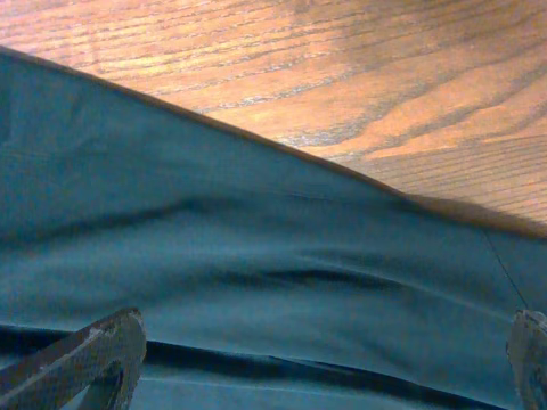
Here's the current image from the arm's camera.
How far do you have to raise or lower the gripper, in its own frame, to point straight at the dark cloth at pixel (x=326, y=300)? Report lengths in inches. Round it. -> Down: 4 inches.
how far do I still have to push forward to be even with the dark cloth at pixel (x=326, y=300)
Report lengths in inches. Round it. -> 6 inches.
